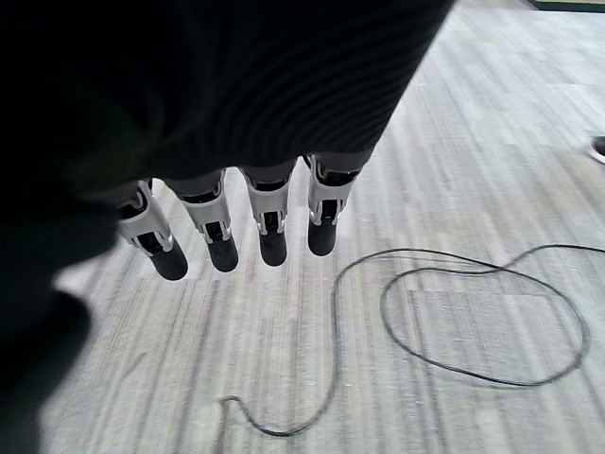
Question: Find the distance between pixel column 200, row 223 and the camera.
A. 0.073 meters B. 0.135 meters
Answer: B

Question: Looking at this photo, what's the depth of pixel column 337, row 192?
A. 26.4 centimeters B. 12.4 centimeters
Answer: B

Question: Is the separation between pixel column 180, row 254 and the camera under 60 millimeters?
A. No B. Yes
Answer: A

